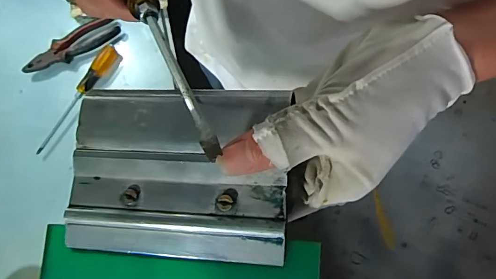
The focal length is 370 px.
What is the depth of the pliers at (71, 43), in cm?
71.7
